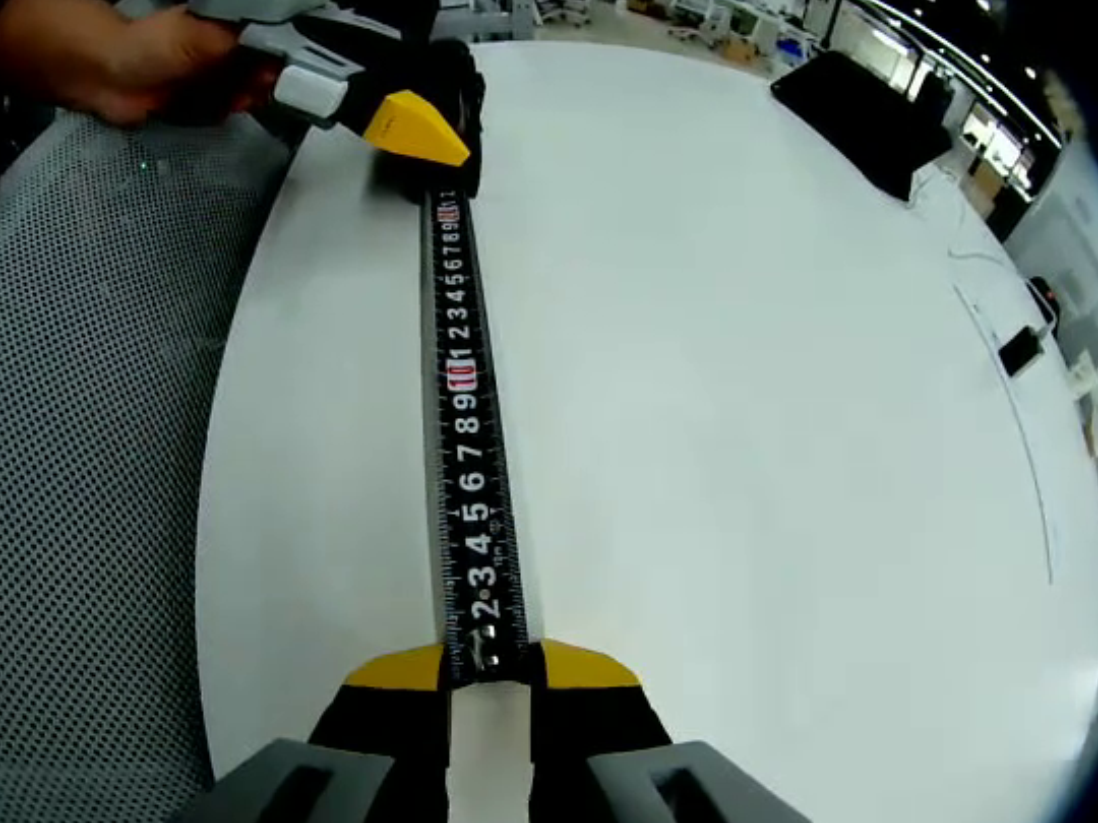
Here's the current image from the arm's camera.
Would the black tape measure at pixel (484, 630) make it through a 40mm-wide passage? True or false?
True.
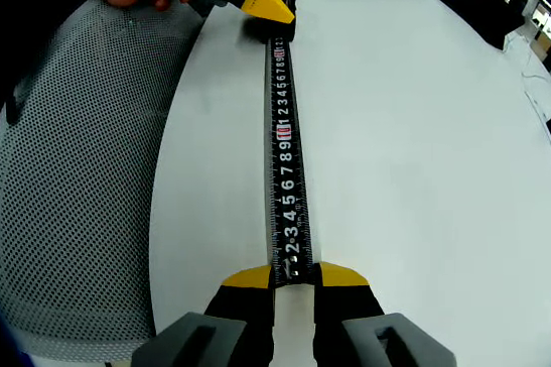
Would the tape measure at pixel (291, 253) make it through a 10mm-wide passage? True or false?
False.
